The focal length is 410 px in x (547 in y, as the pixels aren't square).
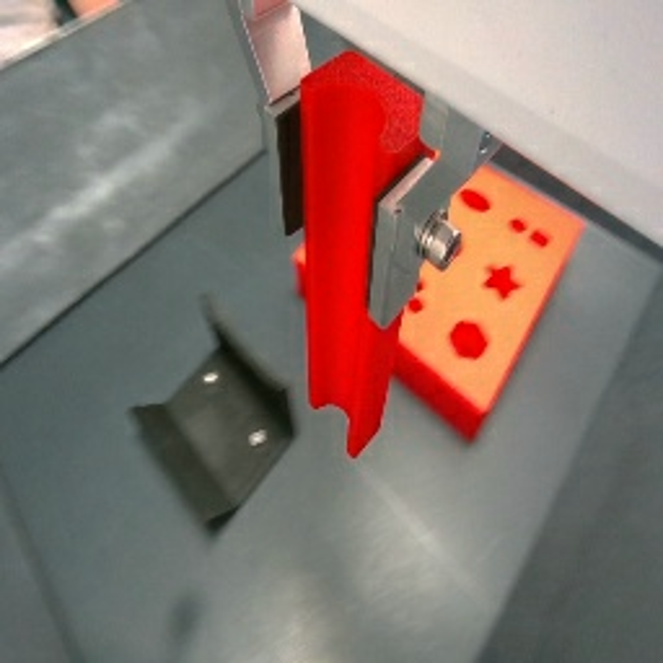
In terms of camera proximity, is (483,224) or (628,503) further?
(483,224)

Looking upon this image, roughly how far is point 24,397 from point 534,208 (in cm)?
59.1

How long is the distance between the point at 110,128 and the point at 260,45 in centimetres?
46.7

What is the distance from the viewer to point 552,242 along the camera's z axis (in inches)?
17.14

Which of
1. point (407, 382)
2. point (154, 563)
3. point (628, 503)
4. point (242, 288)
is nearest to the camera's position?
point (628, 503)

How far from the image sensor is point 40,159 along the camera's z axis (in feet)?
1.551

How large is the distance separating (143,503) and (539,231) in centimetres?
46.2

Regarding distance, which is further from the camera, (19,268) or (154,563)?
(19,268)

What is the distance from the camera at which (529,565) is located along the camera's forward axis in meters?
0.332

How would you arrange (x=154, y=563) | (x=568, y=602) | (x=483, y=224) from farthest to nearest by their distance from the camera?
(x=483, y=224) > (x=154, y=563) > (x=568, y=602)

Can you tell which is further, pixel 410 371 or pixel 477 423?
pixel 410 371

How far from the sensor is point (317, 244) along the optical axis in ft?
0.533

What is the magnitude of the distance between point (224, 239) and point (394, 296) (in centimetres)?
43.1

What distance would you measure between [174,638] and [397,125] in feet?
1.135

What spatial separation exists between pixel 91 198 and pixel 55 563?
31.5cm

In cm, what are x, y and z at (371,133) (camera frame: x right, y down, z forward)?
(1.5, -4.8, 12.9)

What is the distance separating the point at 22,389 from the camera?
1.448 feet

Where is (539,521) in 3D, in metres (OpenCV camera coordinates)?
(0.192, 0.127, 0.356)

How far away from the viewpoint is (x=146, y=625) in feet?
1.096

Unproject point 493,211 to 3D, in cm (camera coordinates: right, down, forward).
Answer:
(19.4, -10.4, 46.0)

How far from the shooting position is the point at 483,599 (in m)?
0.332

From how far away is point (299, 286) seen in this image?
47.4cm

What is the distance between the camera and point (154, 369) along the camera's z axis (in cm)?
44.6
